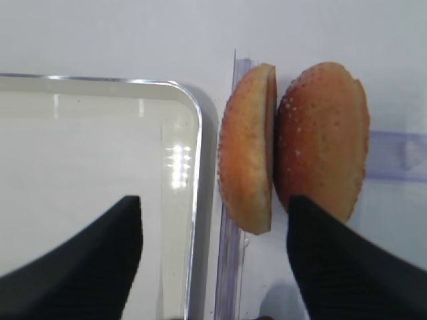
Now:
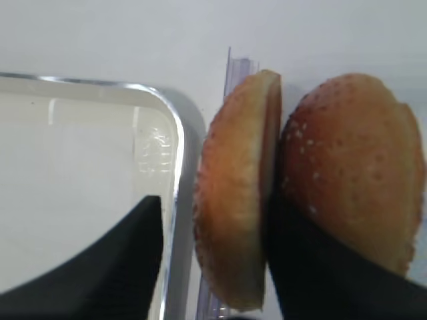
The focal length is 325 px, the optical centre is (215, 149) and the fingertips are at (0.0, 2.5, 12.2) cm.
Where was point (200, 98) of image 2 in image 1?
[213, 91]
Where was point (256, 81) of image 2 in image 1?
[258, 70]
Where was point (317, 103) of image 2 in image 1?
[300, 83]
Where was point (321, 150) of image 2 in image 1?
[302, 112]
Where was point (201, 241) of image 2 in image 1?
[226, 181]
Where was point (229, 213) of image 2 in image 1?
[245, 156]
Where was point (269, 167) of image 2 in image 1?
[270, 129]
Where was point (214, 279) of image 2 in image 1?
[236, 207]
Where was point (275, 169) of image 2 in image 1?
[272, 133]
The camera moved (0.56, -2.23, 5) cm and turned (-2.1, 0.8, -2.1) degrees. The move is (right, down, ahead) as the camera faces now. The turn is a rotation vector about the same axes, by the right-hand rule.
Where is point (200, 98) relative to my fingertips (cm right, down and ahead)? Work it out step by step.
In image 1: (213, 91)
Lens distortion: small
With the camera's turn undone = (213, 91) rotated by (2.1, -0.8, 2.1) degrees = (211, 78)
Shift in y = 78 − 98 = -20 px
Pixels from centre = 78 − 149 = -71 px
Depth = (focal length × move down − pixels from centre × move ahead) / shift = (325 × (-2.23) − (-71) × 5) / (-20) = (-724.75 − (-355)) / (-20) = -369.75 / (-20) = 18.5 cm
Right of the camera = (x − centre x) × depth / focal length = (200 − 215) × 18.5 / 325 = -0.9 cm
Down from the camera = (y − centre y) × depth / focal length = (98 − 149) × 18.5 / 325 = -2.9 cm
From the fingertips = (right, down, depth) − fingertips = (-0.9, -2.9, 18.5) − (0.0, 2.5, 12.2) = (-0.9, -5.4, 6.3) cm
Between the fingers? no
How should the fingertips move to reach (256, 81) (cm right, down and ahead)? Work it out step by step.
In image 1: (258, 70)
Lens distortion: small
With the camera's turn undone = (258, 70) rotated by (2.1, -0.8, 2.1) degrees = (257, 59)
Shift in y = 59 − 81 = -22 px
Pixels from centre = 59 − 149 = -90 px
Depth = (focal length × move down − pixels from centre × move ahead) / shift = (325 × (-2.23) − (-90) × 5) / (-22) = (-724.75 − (-450)) / (-22) = -274.75 / (-22) = 12.5 cm
Right of the camera = (x − centre x) × depth / focal length = (256 − 215) × 12.5 / 325 = 1.6 cm
Down from the camera = (y − centre y) × depth / focal length = (81 − 149) × 12.5 / 325 = -2.6 cm
From the fingertips = (right, down, depth) − fingertips = (1.6, -2.6, 12.5) − (0.0, 2.5, 12.2) = (1.6, -5.1, 0.3) cm
Between the fingers? no
